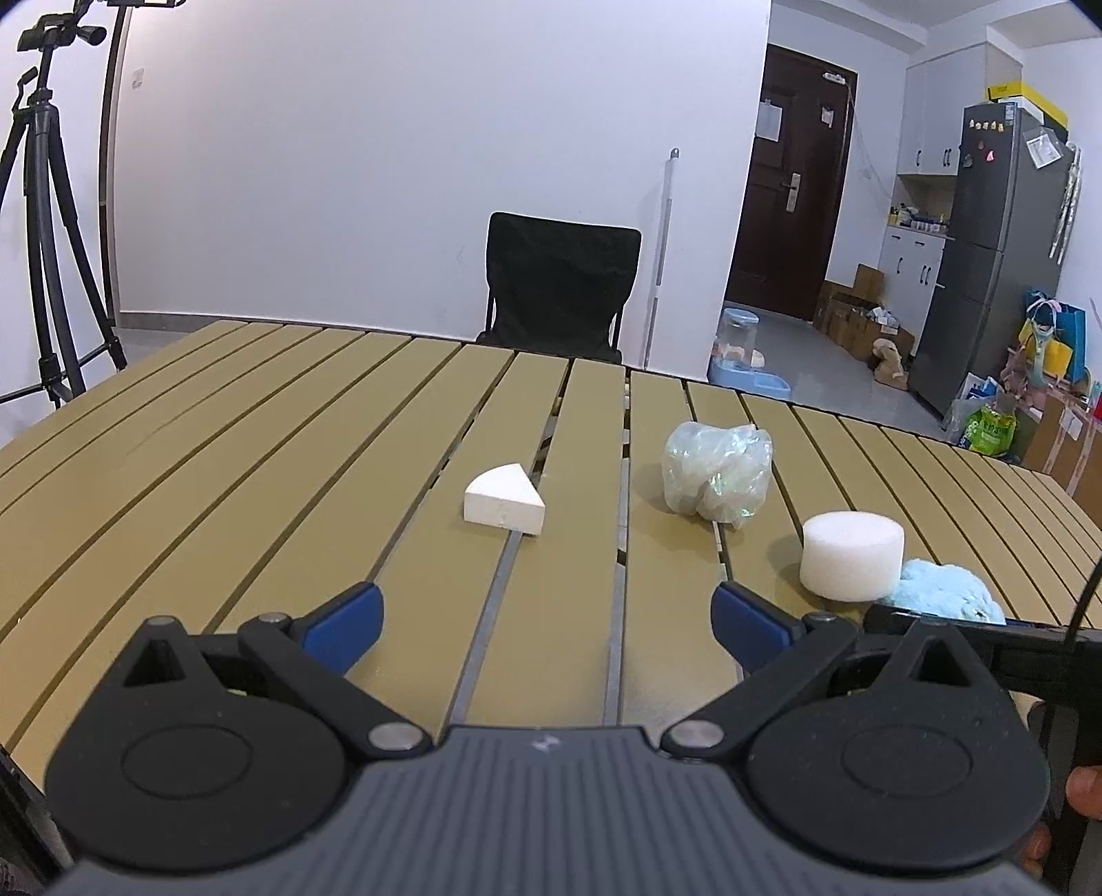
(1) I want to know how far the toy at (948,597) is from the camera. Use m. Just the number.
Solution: 0.201
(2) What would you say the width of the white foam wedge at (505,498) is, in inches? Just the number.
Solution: 1.7
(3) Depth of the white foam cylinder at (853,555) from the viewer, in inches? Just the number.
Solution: 8.8
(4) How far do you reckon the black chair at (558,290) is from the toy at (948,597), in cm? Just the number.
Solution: 108.4
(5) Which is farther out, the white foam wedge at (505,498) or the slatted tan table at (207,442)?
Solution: slatted tan table
